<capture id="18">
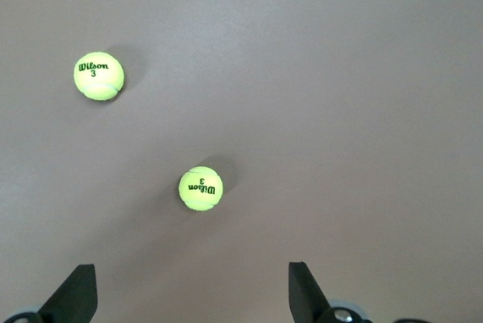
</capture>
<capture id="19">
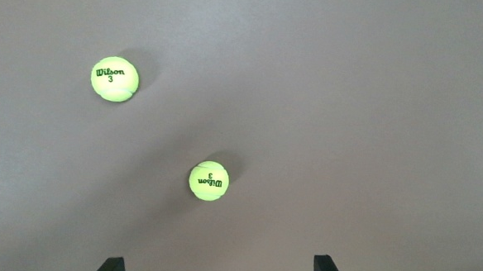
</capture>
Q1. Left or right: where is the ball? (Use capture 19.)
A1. left

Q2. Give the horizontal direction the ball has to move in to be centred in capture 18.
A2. right

